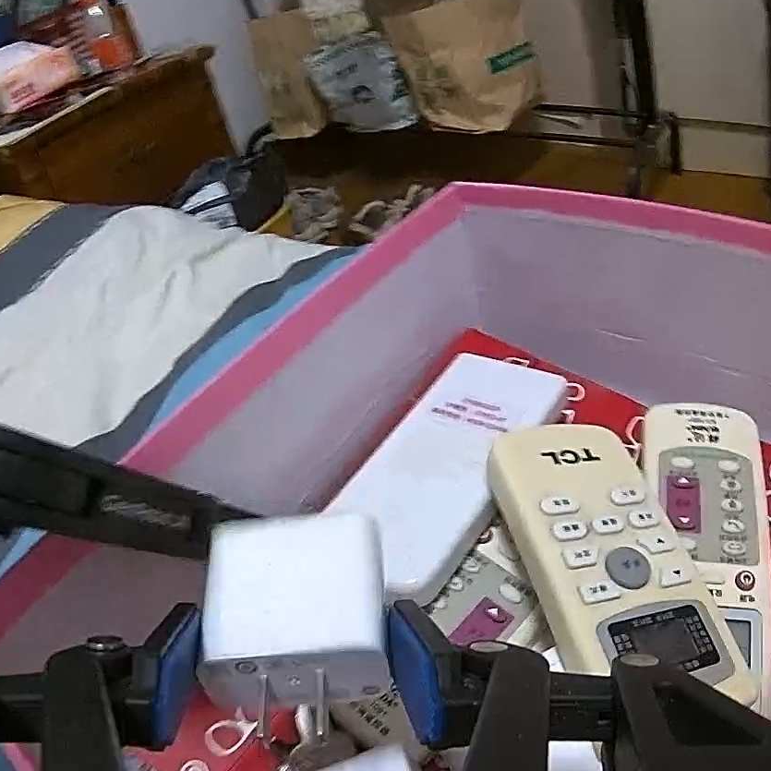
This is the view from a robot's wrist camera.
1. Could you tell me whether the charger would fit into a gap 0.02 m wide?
Nope
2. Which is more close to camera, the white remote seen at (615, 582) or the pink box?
The white remote
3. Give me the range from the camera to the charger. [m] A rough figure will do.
0.13 m
